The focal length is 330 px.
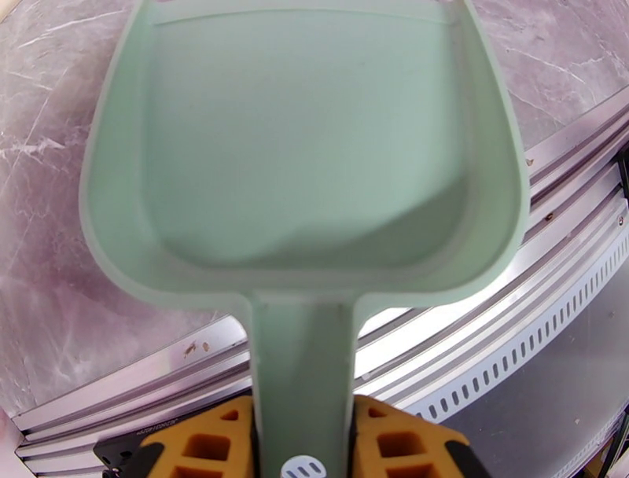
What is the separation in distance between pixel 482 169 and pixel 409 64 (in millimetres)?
50

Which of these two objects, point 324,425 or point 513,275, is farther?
point 513,275

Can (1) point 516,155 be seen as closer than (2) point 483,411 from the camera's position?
Yes

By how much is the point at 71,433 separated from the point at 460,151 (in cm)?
38.9

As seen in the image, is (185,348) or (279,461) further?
(185,348)

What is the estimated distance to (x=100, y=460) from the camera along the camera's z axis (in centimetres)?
22.6

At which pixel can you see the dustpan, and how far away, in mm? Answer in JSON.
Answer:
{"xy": [307, 158], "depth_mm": 111}

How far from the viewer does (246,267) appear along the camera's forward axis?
110 millimetres

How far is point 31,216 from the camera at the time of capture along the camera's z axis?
18.1 centimetres

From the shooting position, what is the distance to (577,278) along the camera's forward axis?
0.226 metres

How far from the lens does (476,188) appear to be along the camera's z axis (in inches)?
4.20

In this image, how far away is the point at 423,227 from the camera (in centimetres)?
11.0

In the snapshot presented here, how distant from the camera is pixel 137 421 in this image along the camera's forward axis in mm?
211

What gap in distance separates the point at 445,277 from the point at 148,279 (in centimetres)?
8.5

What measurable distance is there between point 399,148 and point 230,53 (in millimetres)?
75

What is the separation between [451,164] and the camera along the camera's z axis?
11.1 cm

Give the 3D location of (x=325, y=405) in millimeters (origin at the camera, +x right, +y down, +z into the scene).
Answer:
(5, 38, 73)

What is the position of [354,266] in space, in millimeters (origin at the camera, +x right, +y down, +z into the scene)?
(16, 7, 110)
